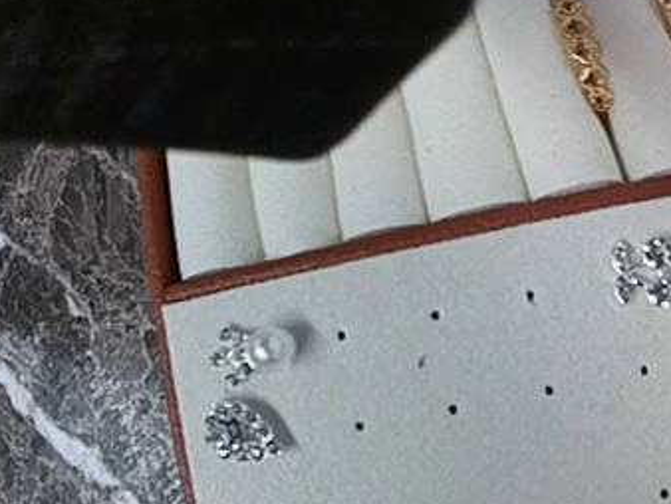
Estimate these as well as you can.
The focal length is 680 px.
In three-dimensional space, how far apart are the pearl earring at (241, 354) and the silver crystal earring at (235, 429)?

0.01 metres

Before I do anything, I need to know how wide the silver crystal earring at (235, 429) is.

0.01 metres

